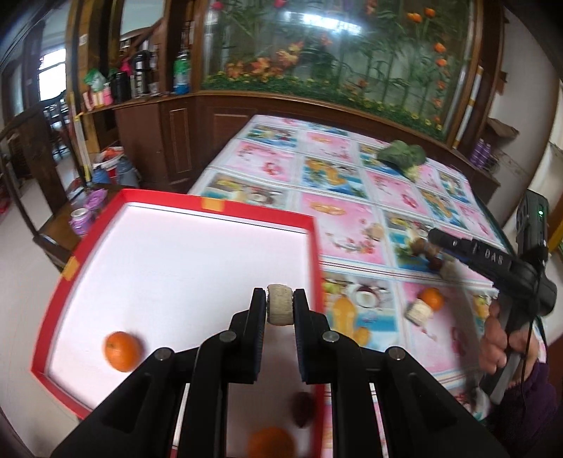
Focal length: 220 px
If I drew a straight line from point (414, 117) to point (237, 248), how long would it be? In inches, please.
61 inches.

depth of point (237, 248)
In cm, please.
24 centimeters.

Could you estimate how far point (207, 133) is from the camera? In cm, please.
130 centimeters.

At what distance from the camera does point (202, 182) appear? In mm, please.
316 millimeters.

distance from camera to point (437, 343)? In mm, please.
185 millimeters.

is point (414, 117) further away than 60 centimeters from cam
Yes.

